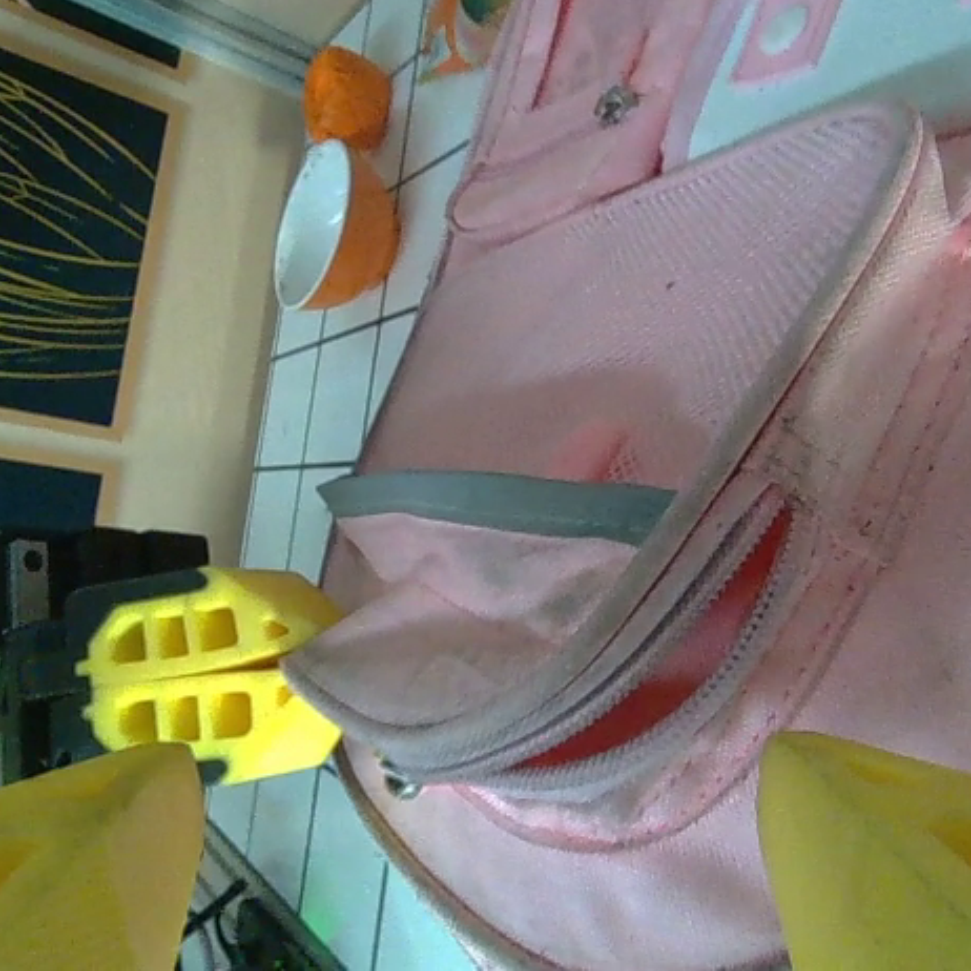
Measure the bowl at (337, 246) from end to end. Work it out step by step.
True size ≈ 10.8 cm
Edges: (337, 141), (337, 305)
Size in the image = 305 − 141 = 164 px
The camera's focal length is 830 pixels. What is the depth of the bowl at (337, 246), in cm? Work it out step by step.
Distance from the camera = focal length × true size ÷ size in the image = 830 × 10.8 ÷ 164 = 54.7 cm
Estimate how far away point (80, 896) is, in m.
0.07
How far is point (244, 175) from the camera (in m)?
0.83
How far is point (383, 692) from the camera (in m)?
0.15
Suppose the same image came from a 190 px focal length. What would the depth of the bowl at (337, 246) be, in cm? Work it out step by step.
Distance from the camera = focal length × true size ÷ size in the image = 190 × 10.8 ÷ 164 = 12.5 cm
